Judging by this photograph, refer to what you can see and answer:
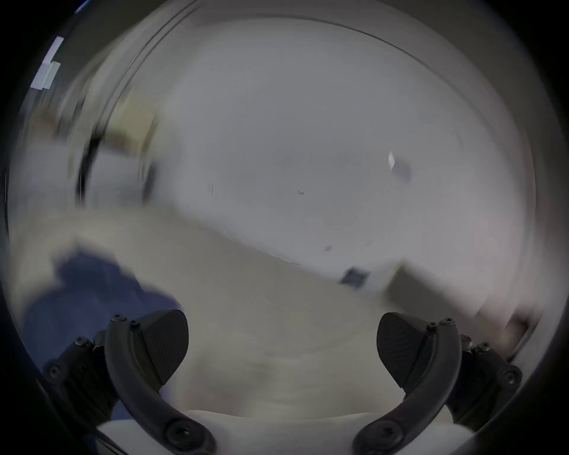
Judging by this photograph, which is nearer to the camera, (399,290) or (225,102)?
(399,290)

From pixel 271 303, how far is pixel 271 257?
1.653 ft

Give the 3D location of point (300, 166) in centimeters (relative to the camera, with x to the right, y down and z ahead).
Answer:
(10.8, -43.6, 112.5)

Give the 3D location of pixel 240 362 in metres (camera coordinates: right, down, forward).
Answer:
(-0.095, 0.286, 0.278)

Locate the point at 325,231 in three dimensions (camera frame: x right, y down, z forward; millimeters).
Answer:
(288, 19, 1167)

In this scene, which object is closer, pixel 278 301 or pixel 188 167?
pixel 278 301

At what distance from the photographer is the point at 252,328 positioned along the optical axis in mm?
399

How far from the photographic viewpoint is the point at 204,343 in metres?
0.281

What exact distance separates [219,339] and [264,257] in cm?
69.6

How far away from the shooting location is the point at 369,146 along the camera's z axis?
108.1 cm

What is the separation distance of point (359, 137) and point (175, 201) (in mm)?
1535

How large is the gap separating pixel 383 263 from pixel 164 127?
2270 millimetres

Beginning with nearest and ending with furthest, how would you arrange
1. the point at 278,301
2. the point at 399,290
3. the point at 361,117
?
1. the point at 278,301
2. the point at 399,290
3. the point at 361,117

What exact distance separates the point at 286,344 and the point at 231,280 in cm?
30.6

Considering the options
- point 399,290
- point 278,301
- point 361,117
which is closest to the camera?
point 278,301

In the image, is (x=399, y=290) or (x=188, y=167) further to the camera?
(x=188, y=167)

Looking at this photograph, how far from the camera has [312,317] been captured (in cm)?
56.0

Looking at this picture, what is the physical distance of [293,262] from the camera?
1.200 meters

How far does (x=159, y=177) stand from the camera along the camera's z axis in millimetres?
1184

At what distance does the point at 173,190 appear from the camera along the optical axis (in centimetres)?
118.6

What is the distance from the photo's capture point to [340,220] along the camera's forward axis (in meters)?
1.156

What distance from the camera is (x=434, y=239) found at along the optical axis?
1.130m

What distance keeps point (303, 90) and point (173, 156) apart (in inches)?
47.50
